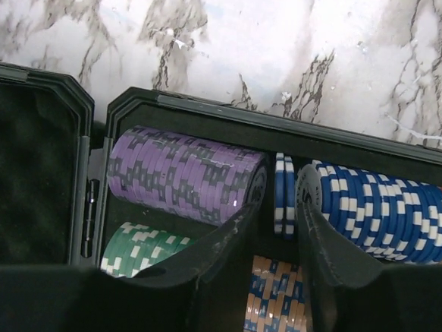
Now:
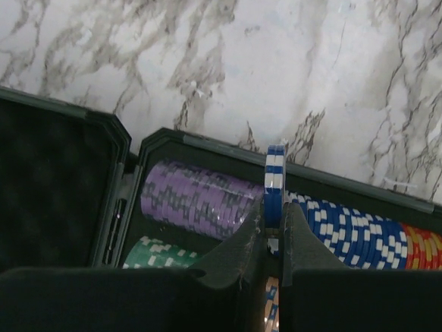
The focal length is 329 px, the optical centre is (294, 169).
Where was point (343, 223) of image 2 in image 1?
[369, 195]
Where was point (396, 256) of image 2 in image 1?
[440, 231]
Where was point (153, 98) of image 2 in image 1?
[124, 54]
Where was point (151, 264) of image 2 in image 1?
[134, 255]
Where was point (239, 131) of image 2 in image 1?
[231, 86]
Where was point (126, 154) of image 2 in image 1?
[91, 124]
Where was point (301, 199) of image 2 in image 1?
[312, 165]
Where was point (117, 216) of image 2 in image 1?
[91, 200]
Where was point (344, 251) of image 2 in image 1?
[374, 230]
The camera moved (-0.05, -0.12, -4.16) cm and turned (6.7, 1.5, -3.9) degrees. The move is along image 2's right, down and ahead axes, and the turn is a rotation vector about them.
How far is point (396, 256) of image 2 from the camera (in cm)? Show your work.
In image 1: (440, 231)
Lens distortion: small
Without the rotation = (440, 231) rotated by (-6.7, -1.5, 3.9) degrees = (428, 281)
Parallax in x = 428 - 396 = 32 px
Pixels from centre = 428 - 294 = 134 px
Depth = (focal length * move right - pixels from centre * move ahead) / parallax = (329 * (-0.05) - 134 * (-4.16)) / 32 = (-16.45 - (-557.44)) / 32 = 540.99 / 32 = 16.9 cm
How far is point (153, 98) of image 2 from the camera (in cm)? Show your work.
In image 1: (124, 54)
Lens distortion: small
Without the rotation = (124, 54) rotated by (-6.7, -1.5, 3.9) degrees = (126, 83)
Parallax in x = 126 - 153 = -27 px
Pixels from centre = 126 - 294 = -168 px
Depth = (focal length * move right - pixels from centre * move ahead) / parallax = (329 * (-0.05) - (-168) * (-4.16)) / (-27) = (-16.45 - 698.88) / (-27) = -715.33 / (-27) = 26.5 cm
